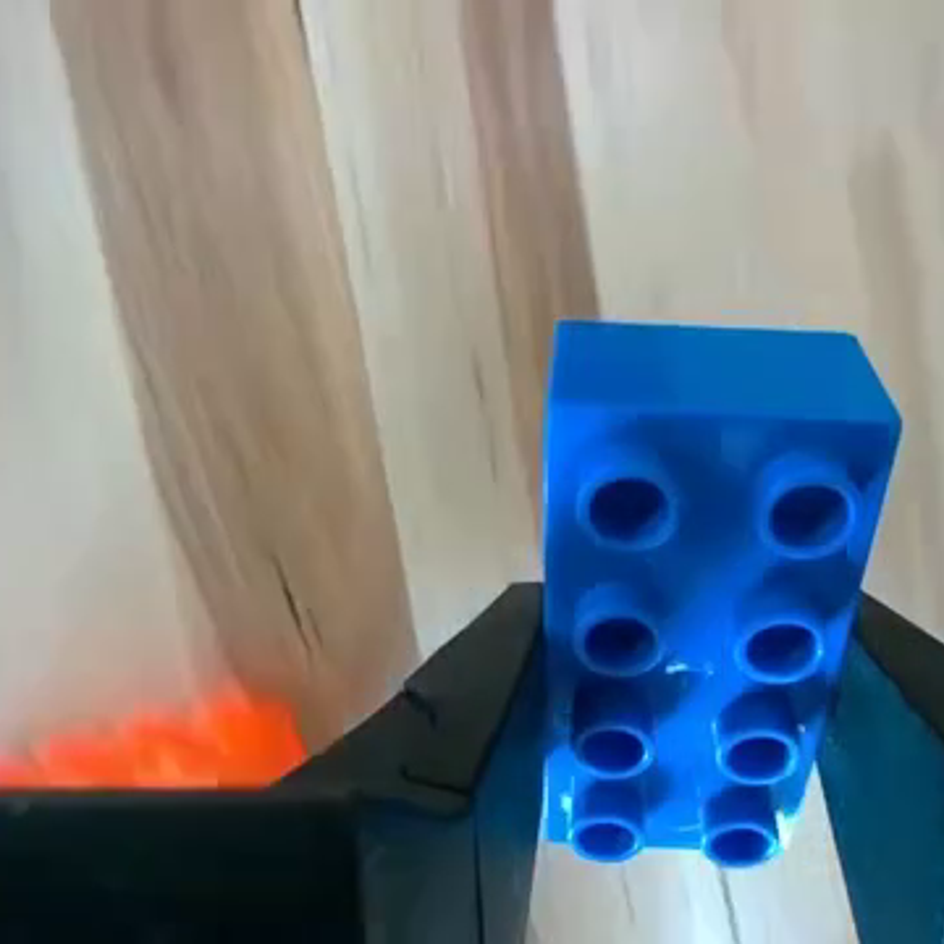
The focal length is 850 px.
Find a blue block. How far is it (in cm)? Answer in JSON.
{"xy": [719, 436], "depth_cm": 7.7}
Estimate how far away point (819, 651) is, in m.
0.085
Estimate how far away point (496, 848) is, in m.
0.068
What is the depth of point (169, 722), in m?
0.165
